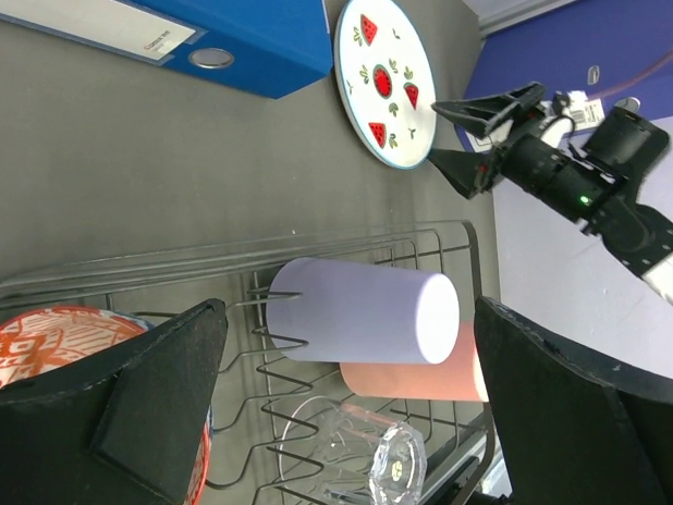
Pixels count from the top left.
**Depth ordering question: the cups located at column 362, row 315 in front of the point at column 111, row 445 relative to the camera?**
No.

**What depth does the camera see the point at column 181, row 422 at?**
Estimated at 11.2 centimetres.

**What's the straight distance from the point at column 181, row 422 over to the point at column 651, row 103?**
I get 64.9 centimetres.

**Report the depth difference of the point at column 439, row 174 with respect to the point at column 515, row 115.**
14.9 centimetres farther.

